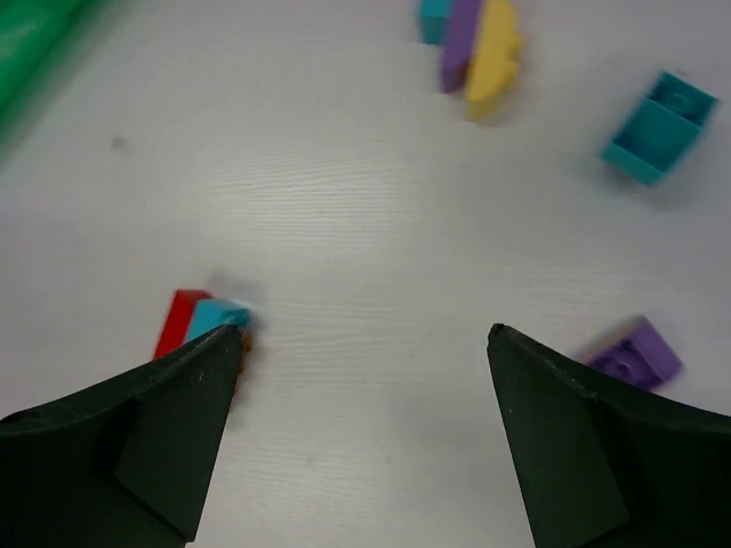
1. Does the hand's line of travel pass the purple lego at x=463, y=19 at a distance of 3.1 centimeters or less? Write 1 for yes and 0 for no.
0
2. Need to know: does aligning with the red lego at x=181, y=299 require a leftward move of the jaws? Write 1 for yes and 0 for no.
1
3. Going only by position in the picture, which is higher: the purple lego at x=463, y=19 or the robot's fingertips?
The purple lego at x=463, y=19 is higher in the picture.
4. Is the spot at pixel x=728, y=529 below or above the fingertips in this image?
In the image, the spot at pixel x=728, y=529 is below the fingertips.
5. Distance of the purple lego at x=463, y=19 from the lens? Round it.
I'd say 25 centimeters.
